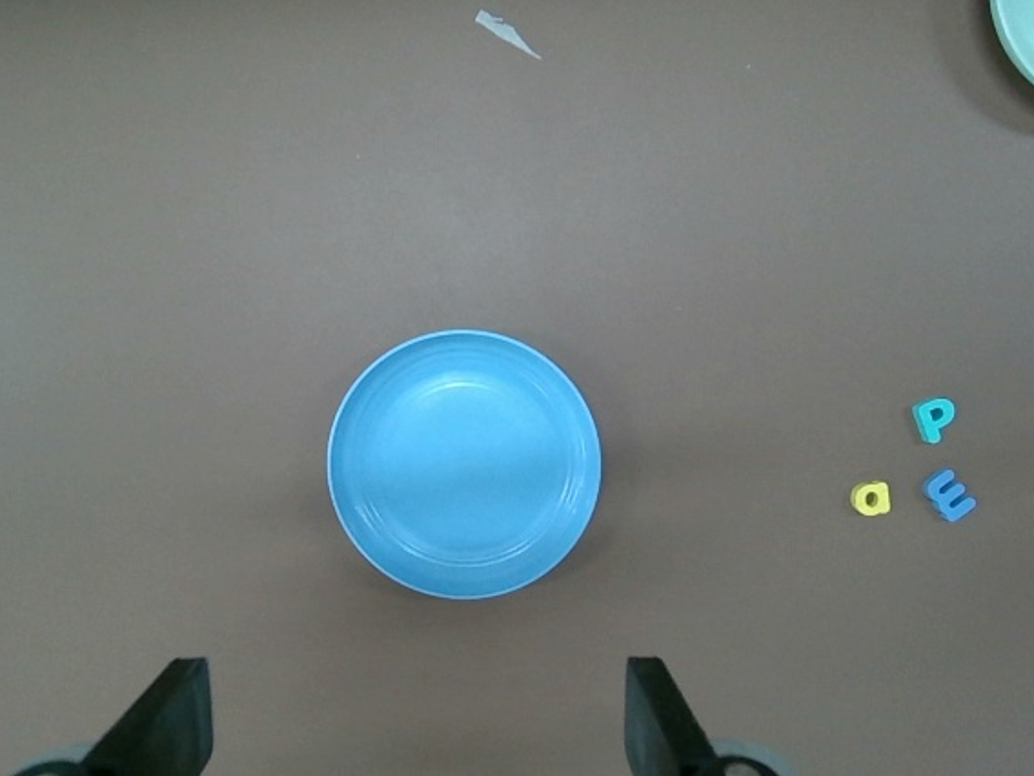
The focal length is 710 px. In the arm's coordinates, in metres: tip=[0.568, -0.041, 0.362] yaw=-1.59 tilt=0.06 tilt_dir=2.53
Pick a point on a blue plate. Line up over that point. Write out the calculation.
Blue plate: at (465, 445)
Going straight down, the gripper lands at: (467, 423)
Error right in the picture ≈ -0.003 m
Error up in the picture ≈ -0.017 m
Picture right, in the arm's axes = (cos(yaw), sin(yaw)) = (cos(-1.59), sin(-1.59)) = (-0.019, -1.000)
Picture up, in the arm's axes = (-sin(yaw), cos(yaw)) = (1.000, -0.019)
Move = error right × picture right + error up × picture up = -0.003 × (-0.019, -1.000) + (-0.017) × (1.000, -0.019) = (-0.017, 0.003) m
Goal = tip + move = (0.568, -0.041) + (-0.017, 0.003) = (0.551, -0.038) m
Distance to move = √((-0.017)² + 0.003²) = 0.017 m
Lined up before the move (within 0.02 m)? 0.017 < 0.02, so yes
